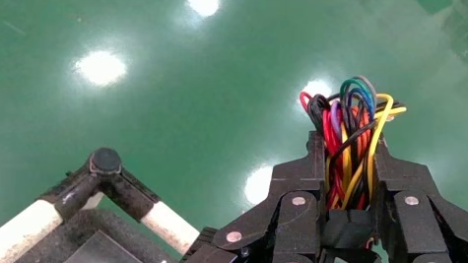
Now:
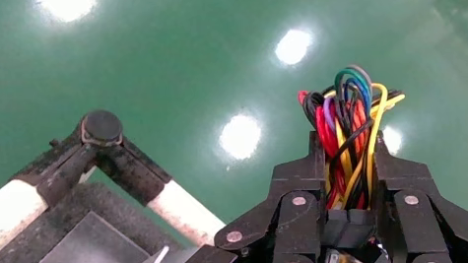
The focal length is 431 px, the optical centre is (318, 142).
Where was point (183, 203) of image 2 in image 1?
[174, 221]
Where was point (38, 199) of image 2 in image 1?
[56, 214]
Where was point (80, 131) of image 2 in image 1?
[88, 164]
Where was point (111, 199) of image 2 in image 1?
[116, 221]
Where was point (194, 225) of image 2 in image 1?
[178, 235]
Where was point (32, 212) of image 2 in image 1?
[50, 223]
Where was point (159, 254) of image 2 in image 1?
out of view
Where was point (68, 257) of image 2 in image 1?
out of view
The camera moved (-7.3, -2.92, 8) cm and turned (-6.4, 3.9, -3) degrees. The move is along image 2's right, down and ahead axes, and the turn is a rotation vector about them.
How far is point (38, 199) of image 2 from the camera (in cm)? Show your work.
Match in image 1: (56, 214)
Lens distortion: small
With the camera's turn undone = (56, 214) rotated by (6.4, -3.9, 3) degrees = (15, 152)
Disparity in y = 152 - 199 = -47 px
Pixels from centre = 152 - 142 = 10 px
Depth = (focal length * move down - pixels from centre * move ahead) / disparity = (431 * (-2.92) - 10 * 8) / (-47) = (-1258.52 - 80) / (-47) = -1338.52 / (-47) = 28.5 cm
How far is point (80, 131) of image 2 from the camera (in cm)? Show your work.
Match in image 1: (88, 164)
Lens distortion: small
With the camera's turn undone = (88, 164) rotated by (6.4, -3.9, 3) degrees = (49, 102)
Disparity in x = 49 - 80 = -31 px
Pixels from centre = 49 - 318 = -269 px
Depth = (focal length * move right - pixels from centre * move ahead) / disparity = (431 * (-7.3) - (-269) * 8) / (-31) = (-3146.3 - (-2152)) / (-31) = -994.3 / (-31) = 32.1 cm
